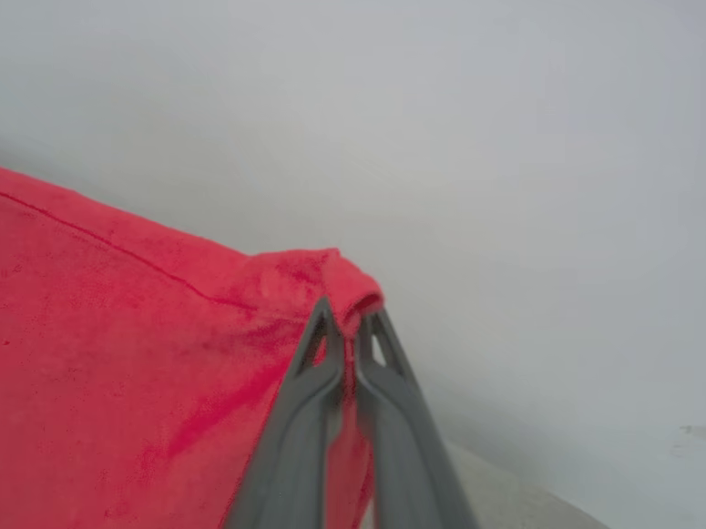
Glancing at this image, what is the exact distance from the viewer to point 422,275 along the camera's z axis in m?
0.492

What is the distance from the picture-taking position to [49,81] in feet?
1.751

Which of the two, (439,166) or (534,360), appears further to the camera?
(534,360)

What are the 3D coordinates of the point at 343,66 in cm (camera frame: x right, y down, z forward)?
(-0.9, -17.0, 38.9)

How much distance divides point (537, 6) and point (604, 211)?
0.170 metres

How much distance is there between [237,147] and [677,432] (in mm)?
572

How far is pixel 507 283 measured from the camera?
0.456 metres

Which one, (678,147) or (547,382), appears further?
(547,382)

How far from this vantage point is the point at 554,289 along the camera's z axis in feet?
1.441

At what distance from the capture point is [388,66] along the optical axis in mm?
375

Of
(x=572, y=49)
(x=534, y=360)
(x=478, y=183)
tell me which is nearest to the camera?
(x=572, y=49)

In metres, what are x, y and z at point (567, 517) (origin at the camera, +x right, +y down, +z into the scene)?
(0.193, 0.228, 0.391)

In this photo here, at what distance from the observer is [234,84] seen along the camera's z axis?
440 mm

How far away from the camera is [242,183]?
0.510m

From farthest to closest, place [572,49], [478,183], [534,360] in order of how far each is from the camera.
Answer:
[534,360]
[478,183]
[572,49]

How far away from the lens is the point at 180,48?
43.8 cm

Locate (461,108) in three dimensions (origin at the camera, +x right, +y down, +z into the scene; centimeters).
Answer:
(8.8, -12.8, 37.3)

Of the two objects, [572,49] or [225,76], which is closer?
[572,49]

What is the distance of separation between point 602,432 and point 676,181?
326 millimetres

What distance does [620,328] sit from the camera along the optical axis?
0.436 metres

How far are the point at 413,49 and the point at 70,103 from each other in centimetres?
43.6

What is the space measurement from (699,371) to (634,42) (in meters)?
0.318

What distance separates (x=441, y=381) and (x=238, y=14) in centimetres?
47.2
